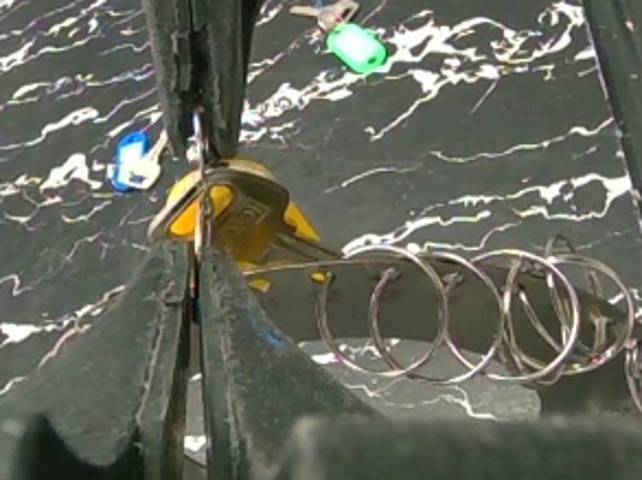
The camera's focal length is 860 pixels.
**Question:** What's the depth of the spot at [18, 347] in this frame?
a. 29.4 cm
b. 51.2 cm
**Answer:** b.

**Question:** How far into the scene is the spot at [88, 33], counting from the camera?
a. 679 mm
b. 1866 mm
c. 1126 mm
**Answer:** a.

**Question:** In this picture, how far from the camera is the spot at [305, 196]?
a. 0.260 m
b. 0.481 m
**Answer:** b.

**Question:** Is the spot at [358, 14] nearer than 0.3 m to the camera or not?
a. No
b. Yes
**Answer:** a.

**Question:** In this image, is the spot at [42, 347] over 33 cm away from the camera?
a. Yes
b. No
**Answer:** a.

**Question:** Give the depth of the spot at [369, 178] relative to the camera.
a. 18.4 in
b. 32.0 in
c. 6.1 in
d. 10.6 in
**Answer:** a.

